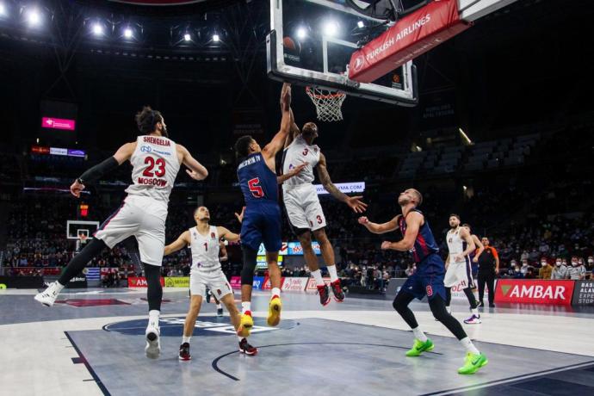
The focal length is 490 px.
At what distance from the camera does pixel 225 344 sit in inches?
280

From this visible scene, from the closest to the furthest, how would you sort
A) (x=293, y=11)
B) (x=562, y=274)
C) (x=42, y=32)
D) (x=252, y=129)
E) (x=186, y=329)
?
(x=186, y=329)
(x=293, y=11)
(x=562, y=274)
(x=42, y=32)
(x=252, y=129)

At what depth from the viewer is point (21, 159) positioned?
35.2m

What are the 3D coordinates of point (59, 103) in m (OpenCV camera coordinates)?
(-17.10, -6.80, 35.03)

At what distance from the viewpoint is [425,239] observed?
6035 millimetres

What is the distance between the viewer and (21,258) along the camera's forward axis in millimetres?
28859

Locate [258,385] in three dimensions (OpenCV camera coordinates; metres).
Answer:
(-0.37, 1.79, 4.65)

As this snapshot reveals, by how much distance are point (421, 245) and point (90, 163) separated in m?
36.3

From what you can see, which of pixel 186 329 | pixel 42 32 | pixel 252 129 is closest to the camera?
pixel 186 329

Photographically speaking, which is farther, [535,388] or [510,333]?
[510,333]

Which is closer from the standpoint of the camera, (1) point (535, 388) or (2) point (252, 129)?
(1) point (535, 388)

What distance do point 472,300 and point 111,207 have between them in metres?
32.7

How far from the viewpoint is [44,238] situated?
107 feet

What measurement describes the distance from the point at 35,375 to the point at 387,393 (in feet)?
11.7

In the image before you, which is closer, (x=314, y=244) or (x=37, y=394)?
(x=37, y=394)

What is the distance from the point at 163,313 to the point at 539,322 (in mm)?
8759

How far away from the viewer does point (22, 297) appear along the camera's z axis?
1803 cm

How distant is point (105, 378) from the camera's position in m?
4.91

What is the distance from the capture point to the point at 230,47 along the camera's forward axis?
3334 cm

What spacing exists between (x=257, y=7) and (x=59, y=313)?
78.1 feet

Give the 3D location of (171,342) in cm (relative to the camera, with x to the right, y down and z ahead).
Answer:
(-189, 218, 733)

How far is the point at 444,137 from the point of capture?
36438 mm

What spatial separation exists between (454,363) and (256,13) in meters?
29.2
